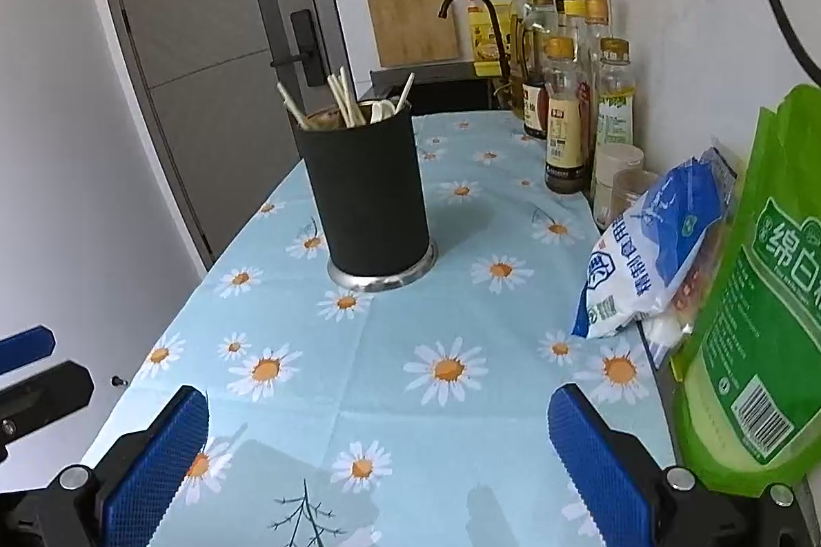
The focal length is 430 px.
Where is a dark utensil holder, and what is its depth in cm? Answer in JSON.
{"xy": [363, 172], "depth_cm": 35.7}
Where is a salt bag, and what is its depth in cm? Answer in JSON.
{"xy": [639, 265], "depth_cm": 30.1}
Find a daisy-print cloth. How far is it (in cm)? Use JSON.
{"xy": [378, 483], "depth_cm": 25.3}
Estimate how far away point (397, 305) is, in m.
0.40
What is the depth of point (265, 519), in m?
0.24
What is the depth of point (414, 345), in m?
0.35
